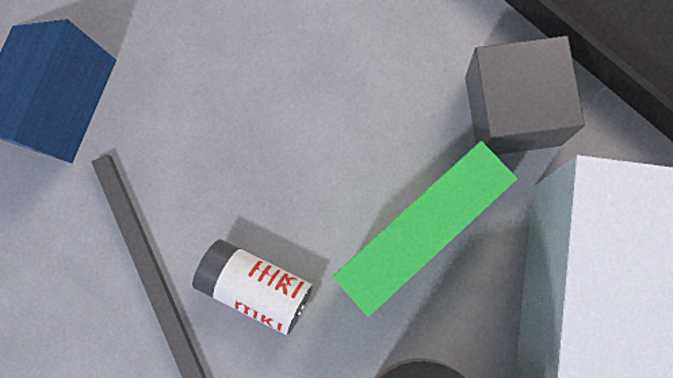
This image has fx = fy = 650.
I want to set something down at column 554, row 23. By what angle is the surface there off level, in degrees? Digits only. 89
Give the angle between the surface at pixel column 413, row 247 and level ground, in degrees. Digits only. 0
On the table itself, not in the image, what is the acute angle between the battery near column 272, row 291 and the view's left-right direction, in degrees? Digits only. 27
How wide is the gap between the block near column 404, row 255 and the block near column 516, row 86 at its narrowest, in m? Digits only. 0.006
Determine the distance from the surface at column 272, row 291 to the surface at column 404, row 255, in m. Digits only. 0.066
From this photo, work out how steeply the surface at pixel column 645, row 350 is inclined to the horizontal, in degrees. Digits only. 0
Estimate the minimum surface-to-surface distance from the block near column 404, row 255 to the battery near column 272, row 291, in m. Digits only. 0.013
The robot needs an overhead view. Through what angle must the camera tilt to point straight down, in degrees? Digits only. 10
